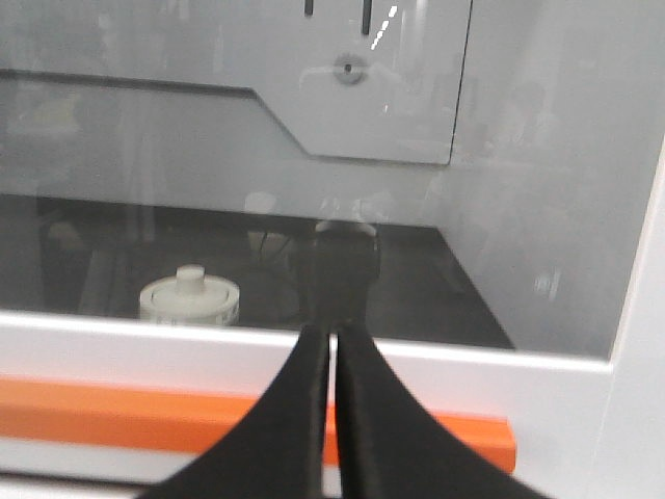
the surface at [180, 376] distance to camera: 29 centimetres
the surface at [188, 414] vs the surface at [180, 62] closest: The surface at [188, 414]
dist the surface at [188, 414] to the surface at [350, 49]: 77 centimetres
